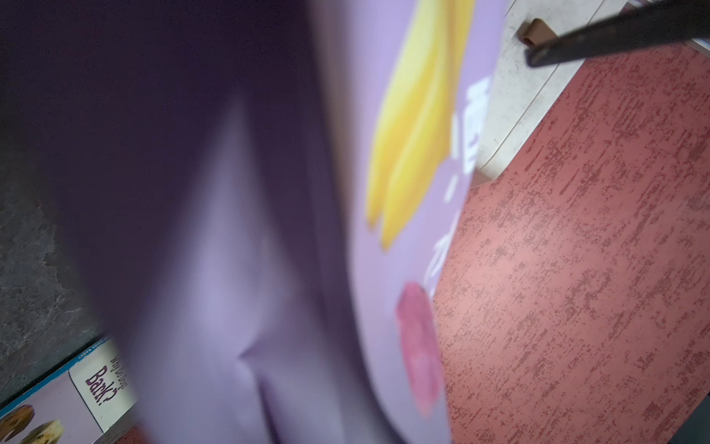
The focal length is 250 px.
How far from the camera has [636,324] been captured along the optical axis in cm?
57.6

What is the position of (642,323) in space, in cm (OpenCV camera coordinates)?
(63.8, 21.0, 57.5)

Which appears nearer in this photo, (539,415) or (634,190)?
(634,190)

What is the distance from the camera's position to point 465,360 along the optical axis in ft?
2.04

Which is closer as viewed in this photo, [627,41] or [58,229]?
[627,41]

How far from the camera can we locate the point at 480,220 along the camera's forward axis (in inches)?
23.14

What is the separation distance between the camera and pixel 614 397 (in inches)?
23.48

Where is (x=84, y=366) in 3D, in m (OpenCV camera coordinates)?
(-0.242, 0.120, 0.222)

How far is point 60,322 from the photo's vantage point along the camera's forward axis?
0.593ft

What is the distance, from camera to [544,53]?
7.4 cm

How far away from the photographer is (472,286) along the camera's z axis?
60.4 centimetres

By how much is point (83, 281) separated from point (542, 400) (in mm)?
851

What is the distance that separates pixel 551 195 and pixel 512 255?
5.87 inches

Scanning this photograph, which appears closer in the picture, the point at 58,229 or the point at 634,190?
the point at 58,229

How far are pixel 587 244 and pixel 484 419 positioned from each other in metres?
0.46

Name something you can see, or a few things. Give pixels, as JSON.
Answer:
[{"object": "pouch", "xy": [228, 229]}]

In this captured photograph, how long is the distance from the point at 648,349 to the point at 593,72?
58.2 centimetres

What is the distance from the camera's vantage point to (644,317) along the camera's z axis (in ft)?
1.88
